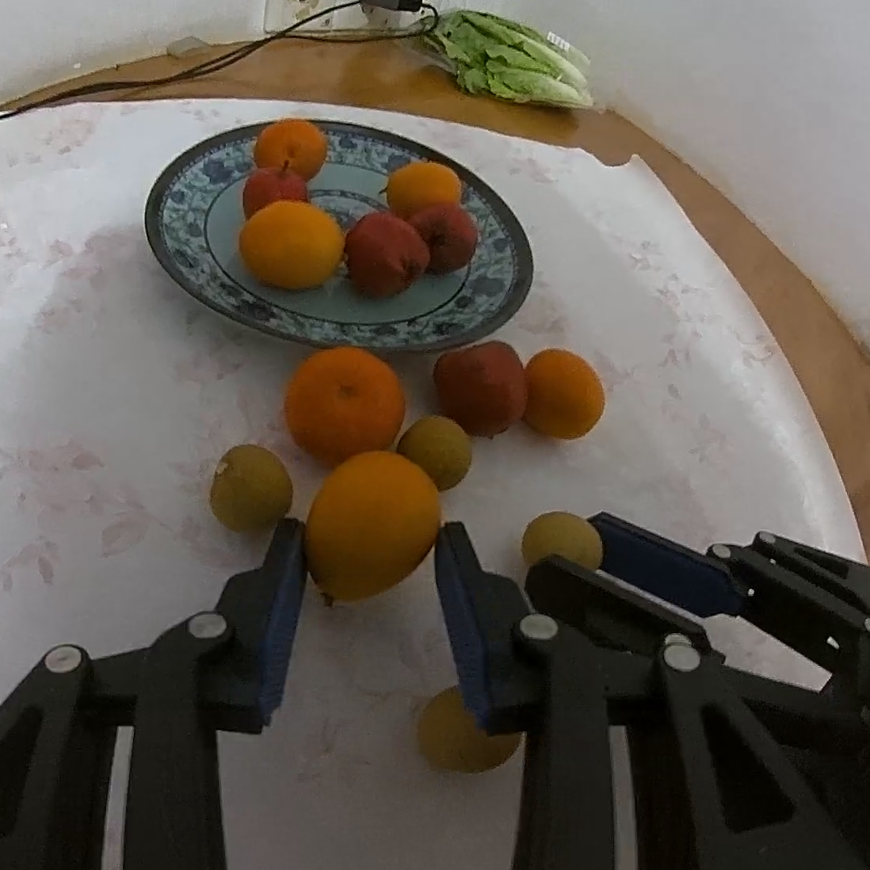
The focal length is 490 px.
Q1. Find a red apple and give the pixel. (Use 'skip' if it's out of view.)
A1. 478,387

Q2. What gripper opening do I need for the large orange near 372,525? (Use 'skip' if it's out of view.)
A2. The width of the large orange near 372,525 is 0.032 m.

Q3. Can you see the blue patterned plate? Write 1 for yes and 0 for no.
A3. 1

